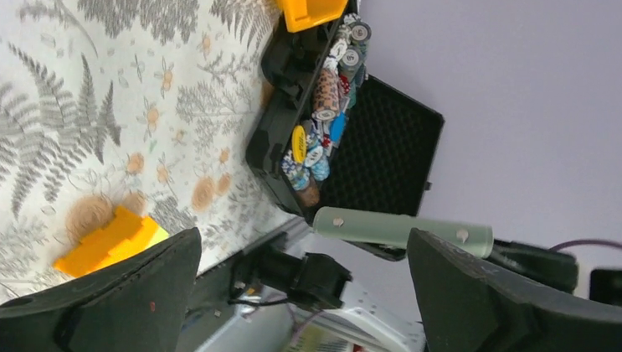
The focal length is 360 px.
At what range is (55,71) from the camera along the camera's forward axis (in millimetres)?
224

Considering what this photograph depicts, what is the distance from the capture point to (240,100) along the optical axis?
438 millimetres

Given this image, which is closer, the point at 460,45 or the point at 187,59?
the point at 187,59

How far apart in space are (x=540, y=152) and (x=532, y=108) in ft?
0.298

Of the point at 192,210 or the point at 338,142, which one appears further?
the point at 338,142

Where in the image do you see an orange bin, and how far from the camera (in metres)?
(315,2), 0.457 metres

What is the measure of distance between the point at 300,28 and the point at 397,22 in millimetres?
439

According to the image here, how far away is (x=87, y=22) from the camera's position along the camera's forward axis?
23.6 centimetres

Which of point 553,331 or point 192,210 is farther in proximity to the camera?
point 192,210

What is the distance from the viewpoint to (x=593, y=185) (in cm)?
71.3

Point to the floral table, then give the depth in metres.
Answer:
(29,135), 0.218 metres

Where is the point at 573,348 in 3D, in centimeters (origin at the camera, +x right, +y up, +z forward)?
(4.1, -2.7, 5.5)

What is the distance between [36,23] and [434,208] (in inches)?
30.52

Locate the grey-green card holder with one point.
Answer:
(402, 228)

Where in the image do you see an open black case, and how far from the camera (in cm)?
[389, 148], 73.5 cm

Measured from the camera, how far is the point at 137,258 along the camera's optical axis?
10.2cm

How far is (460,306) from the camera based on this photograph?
0.096m

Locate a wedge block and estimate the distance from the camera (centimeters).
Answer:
(109,243), 27.1 centimeters

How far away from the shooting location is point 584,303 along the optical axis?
0.070 m

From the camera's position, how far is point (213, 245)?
0.464m

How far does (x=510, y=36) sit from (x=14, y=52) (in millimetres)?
810

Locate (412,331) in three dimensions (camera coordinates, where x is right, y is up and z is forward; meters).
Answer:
(0.173, -0.266, 0.604)
